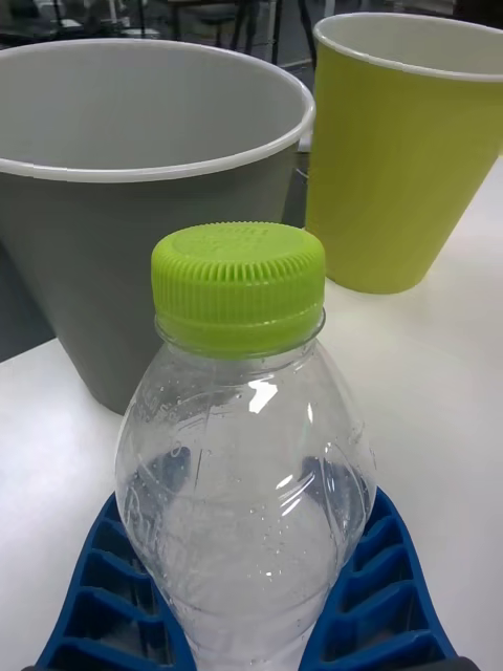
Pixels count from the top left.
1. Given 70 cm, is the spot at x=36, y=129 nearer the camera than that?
Yes.
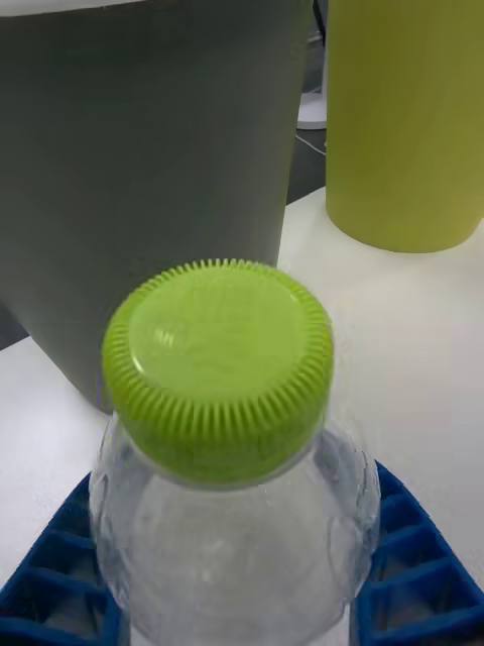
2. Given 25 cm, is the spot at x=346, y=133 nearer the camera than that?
No.
